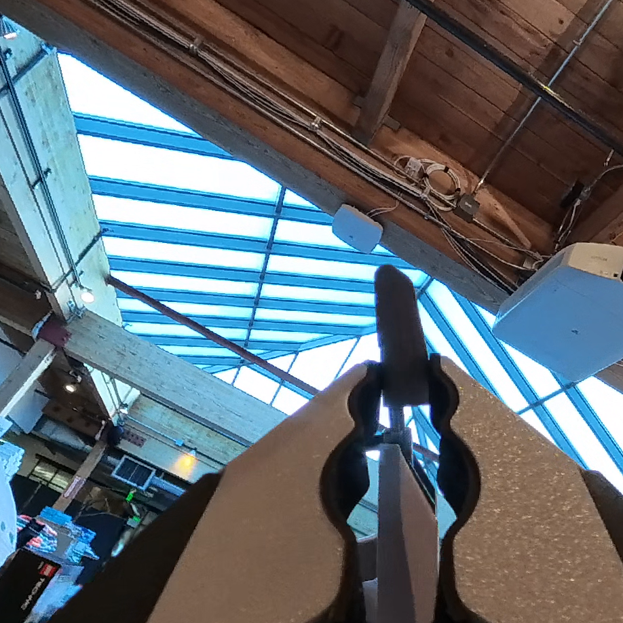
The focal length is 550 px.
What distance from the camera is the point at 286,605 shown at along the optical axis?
6.8 centimetres

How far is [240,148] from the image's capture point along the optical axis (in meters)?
2.958

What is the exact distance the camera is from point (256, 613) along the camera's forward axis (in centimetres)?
6.7

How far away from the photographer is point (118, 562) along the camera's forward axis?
8.0 cm

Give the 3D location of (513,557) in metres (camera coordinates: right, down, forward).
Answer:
(0.029, 0.035, 0.069)

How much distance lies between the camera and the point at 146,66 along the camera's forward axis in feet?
9.413

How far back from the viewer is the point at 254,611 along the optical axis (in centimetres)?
6.8

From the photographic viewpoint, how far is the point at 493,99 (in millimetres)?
2686

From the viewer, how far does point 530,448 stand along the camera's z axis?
0.092 m

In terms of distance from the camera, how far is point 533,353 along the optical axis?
2535mm
